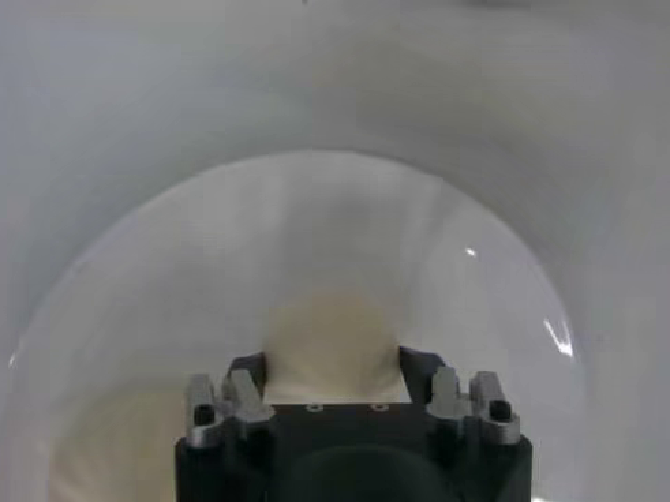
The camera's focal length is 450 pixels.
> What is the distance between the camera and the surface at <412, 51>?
Roughly 25.2 cm.
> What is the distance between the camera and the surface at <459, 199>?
Roughly 23.7 cm.
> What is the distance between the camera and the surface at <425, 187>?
Roughly 23.4 cm.
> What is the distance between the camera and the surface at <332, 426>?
Roughly 15.2 cm.
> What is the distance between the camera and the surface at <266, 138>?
Roughly 23.4 cm.
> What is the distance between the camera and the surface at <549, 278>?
Roughly 27.9 cm.
